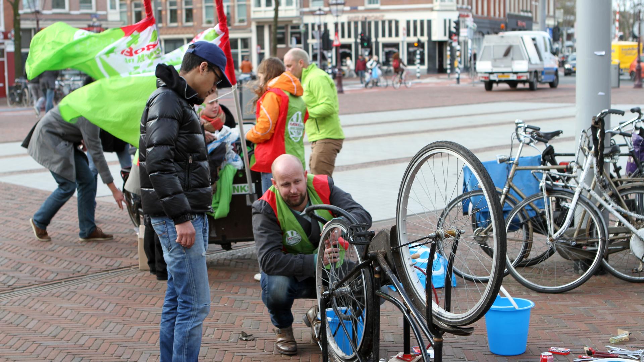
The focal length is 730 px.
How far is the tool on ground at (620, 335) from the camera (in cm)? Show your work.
Edges: (609, 338), (630, 334)
Physical span ≈ 11.7 cm
Apparent span = √((630 - 609)² + (338 - 334)²) = 21 px
Distance = focal length · physical span / apparent span = 730 · 11.7 / 21 = 406.7 cm
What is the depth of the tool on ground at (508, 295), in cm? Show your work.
Edges: (500, 286), (518, 308)
Physical span ≈ 14.9 cm
Apparent span = √((518 - 500)² + (308 - 286)²) = 28 px
Distance = focal length · physical span / apparent span = 730 · 14.9 / 28 = 388.5 cm
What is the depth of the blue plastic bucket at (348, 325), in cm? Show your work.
Edges: (346, 306), (346, 354)
Physical span ≈ 25.2 cm
Apparent span = 354 - 306 = 48 px
Distance = focal length · physical span / apparent span = 730 · 25.2 / 48 = 383.2 cm
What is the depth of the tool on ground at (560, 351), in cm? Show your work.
Edges: (548, 349), (570, 352)
Physical span ≈ 11.9 cm
Apparent span = √((570 - 548)² + (352 - 349)²) = 22 px
Distance = focal length · physical span / apparent span = 730 · 11.9 / 22 = 394.9 cm
